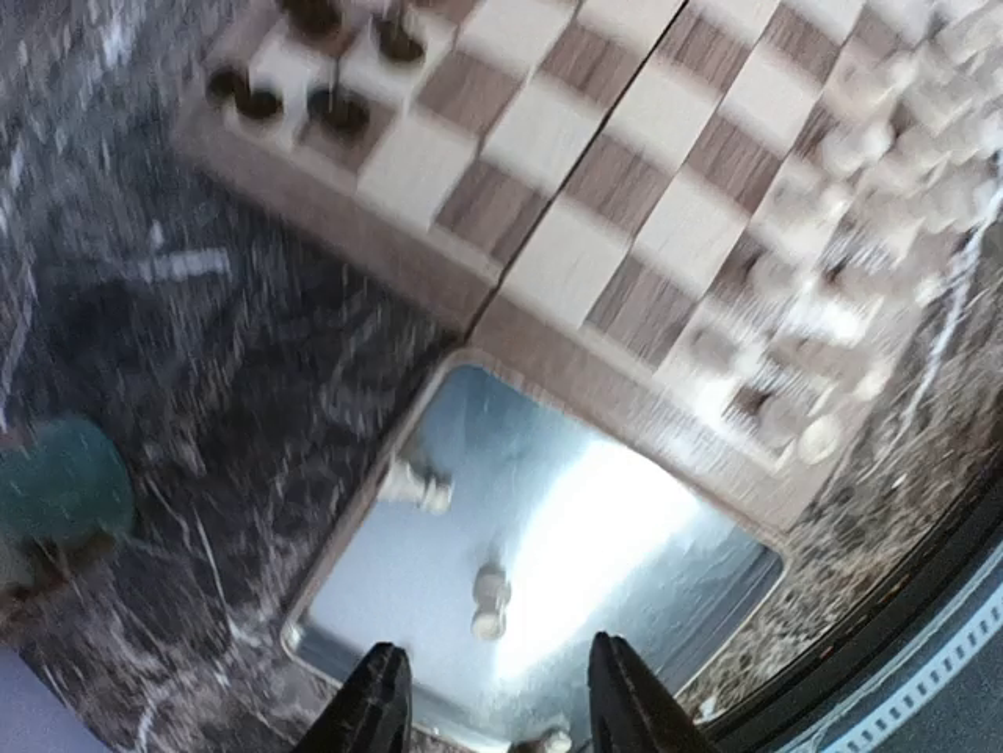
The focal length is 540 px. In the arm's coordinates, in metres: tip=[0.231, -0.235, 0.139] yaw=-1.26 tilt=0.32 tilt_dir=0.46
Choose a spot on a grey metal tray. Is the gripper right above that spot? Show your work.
Grey metal tray: pixel (601, 542)
Spot straight below the gripper: (512, 486)
Error right in the picture ~ 0.036 m
Error up in the picture ~ -0.025 m
Picture right, in the arm's axes = (cos(yaw), sin(yaw)) = (cos(-1.26), sin(-1.26)) = (0.306, -0.952)
Picture up, in the arm's axes = (-sin(yaw), cos(yaw)) = (0.952, 0.306)
Move = error right * picture right + error up * picture up = 0.036 * (0.306, -0.952) + (-0.025) * (0.952, 0.306) = (-0.013, -0.042) m
Goal = tip + move = (0.231, -0.235) + (-0.013, -0.042) = (0.218, -0.277) m
Distance to move = sqrt((-0.013)**2 + (-0.042)**2) = 0.044 m
Lined up (within 0.02 m)? 0.044 >= 0.02, so no
